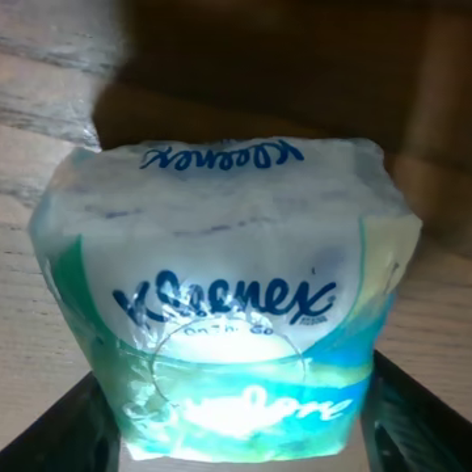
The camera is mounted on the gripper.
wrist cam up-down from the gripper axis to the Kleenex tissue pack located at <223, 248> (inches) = up by 1.8
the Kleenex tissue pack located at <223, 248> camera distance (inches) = 2.2
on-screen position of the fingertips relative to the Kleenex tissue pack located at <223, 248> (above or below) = below
